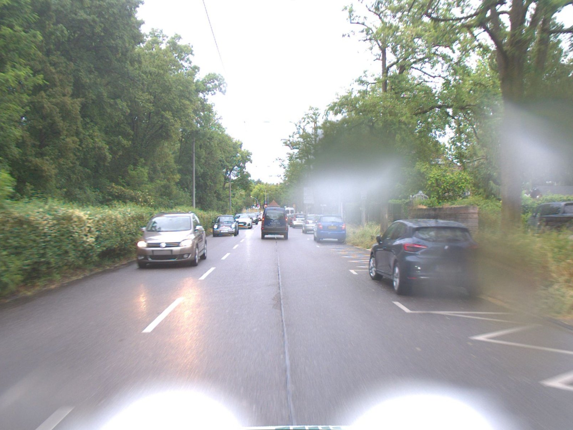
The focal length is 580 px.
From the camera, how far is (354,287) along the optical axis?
12.4m

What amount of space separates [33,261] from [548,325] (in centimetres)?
944

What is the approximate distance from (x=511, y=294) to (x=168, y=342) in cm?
662

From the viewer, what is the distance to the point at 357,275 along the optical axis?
48.4 ft

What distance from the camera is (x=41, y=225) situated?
1179cm

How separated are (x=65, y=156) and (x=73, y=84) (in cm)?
424

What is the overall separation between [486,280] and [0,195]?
905 cm

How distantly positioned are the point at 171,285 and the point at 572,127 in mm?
37448

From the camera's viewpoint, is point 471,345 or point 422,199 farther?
point 422,199

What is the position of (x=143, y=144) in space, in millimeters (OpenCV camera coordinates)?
(-12680, -5963, 51121)

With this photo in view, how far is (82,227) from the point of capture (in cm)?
1441

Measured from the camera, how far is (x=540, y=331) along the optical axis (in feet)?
25.8

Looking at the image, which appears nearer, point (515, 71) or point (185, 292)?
point (185, 292)

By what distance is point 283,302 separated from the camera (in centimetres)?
1009

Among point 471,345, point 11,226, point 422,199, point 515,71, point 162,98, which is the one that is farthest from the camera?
point 162,98

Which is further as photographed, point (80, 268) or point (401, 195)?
point (401, 195)

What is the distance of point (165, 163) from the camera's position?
66.3m

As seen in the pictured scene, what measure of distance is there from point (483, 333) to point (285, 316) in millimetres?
2817

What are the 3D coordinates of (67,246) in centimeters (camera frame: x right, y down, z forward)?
(-511, 70, 1354)

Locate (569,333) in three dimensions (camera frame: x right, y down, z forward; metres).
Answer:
(3.82, 1.53, 7.79)

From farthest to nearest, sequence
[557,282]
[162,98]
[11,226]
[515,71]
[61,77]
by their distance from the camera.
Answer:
1. [162,98]
2. [61,77]
3. [515,71]
4. [11,226]
5. [557,282]

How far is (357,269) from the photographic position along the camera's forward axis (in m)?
16.5

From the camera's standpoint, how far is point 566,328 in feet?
28.0
